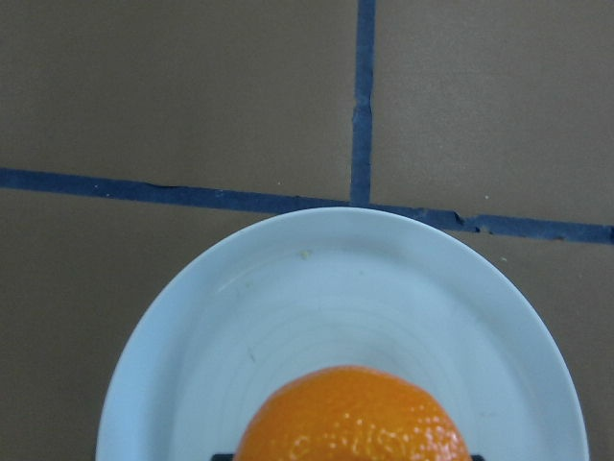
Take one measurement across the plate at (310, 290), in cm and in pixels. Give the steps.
Real size ≈ 17.2 cm
Edges: (132, 334), (549, 334)
Size in pixels = 549 - 132 = 417 px
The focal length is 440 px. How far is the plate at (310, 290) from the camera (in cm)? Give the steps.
Depth = focal length × real size / size in pixels = 440 × 17.2 / 417 = 18.1 cm
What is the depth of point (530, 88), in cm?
23.7
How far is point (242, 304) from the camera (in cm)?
19.7
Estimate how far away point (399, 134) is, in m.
0.228
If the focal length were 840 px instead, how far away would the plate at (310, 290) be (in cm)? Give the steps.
Depth = focal length × real size / size in pixels = 840 × 17.2 / 417 = 34.6 cm
